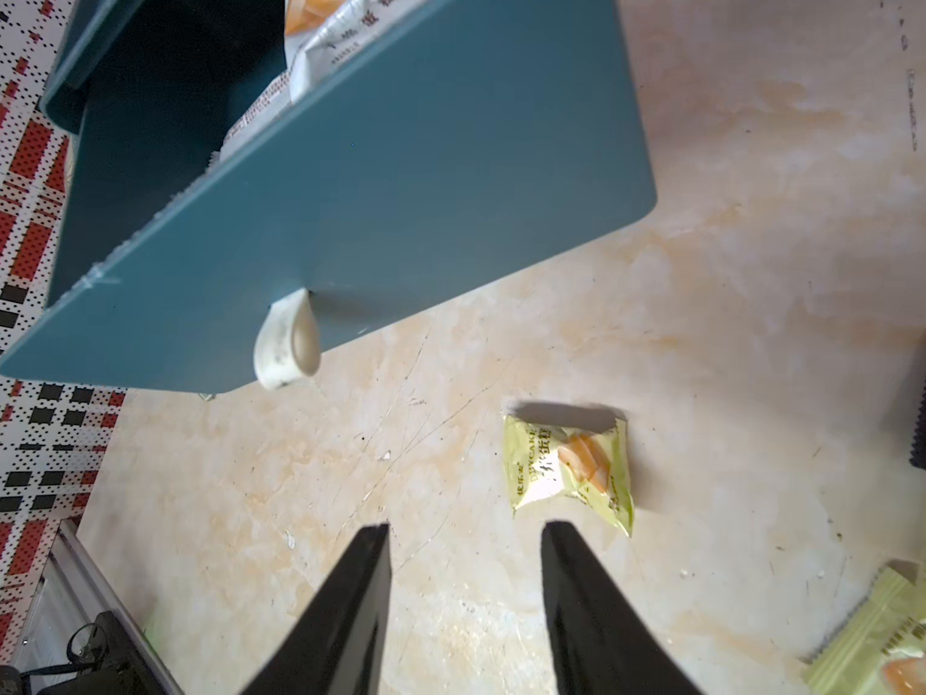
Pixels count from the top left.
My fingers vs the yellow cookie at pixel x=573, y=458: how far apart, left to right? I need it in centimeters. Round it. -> Right 6cm
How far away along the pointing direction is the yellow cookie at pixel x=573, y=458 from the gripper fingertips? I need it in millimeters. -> Approx. 98mm
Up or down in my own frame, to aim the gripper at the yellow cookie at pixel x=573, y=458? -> Down
